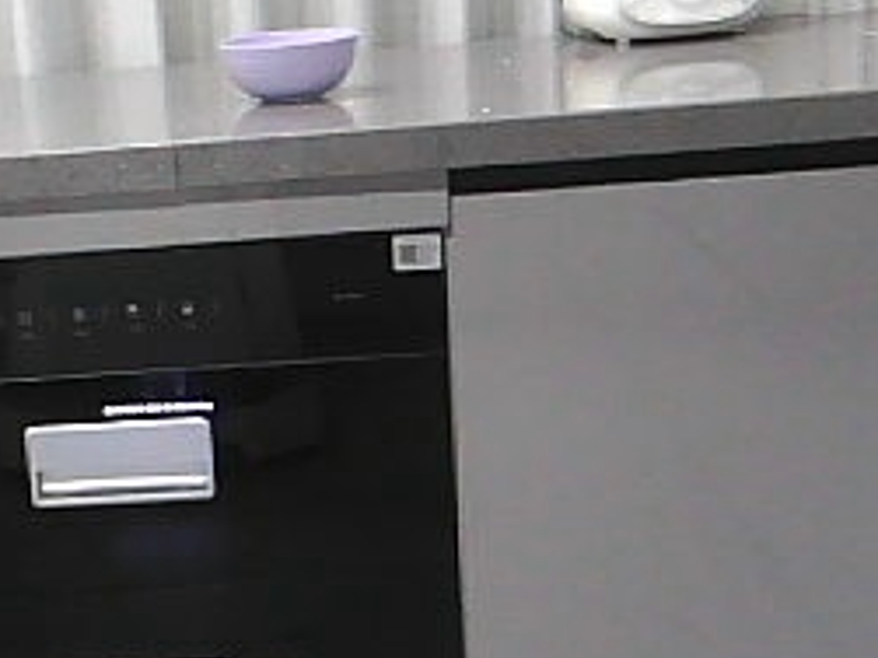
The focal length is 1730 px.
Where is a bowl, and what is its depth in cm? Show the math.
Location: (295, 64)
Endpoints: (225, 64), (348, 64)
Size in pixels = 348 - 225 = 123 px
Actual size ≈ 11.1 cm
Distance = focal length × actual size / size in pixels = 1730 × 11.1 / 123 = 156.1 cm
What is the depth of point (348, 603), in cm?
155.8
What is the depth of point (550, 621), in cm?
155.6
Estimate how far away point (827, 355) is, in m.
1.478
